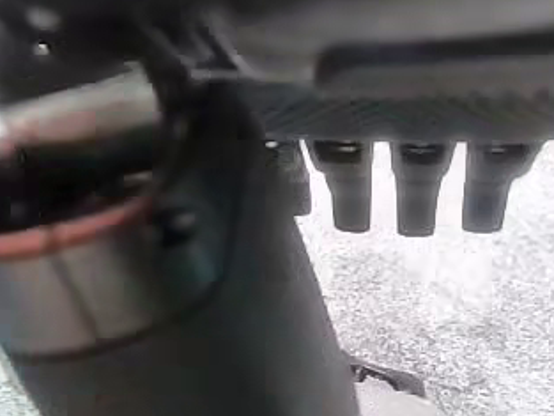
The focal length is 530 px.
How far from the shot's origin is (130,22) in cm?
5.7

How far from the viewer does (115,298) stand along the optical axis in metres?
0.06

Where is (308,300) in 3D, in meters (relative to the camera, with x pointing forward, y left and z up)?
(0.071, -0.004, -0.012)

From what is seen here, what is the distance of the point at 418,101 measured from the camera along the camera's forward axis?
0.236 feet

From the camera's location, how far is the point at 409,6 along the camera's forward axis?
0.05 m

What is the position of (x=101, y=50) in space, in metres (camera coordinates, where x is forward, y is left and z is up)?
(0.058, 0.016, 0.015)

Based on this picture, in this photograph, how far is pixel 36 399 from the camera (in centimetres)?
6.5

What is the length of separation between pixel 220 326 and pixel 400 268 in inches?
21.64

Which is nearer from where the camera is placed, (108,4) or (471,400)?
(108,4)

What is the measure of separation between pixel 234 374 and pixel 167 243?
1.8 cm

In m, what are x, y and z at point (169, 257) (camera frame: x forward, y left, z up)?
(0.057, 0.011, -0.005)

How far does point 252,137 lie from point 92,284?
0.02m

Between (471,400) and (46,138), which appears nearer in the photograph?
(46,138)

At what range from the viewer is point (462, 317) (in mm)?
562

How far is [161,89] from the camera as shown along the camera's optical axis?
0.06 meters

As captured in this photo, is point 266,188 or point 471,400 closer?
point 266,188

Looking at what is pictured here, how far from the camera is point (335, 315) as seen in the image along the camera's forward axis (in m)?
0.59

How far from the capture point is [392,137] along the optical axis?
3.34 inches

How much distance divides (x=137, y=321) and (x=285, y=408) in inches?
0.89

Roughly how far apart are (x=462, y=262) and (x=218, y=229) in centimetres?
56.4

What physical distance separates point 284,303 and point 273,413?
0.046ft
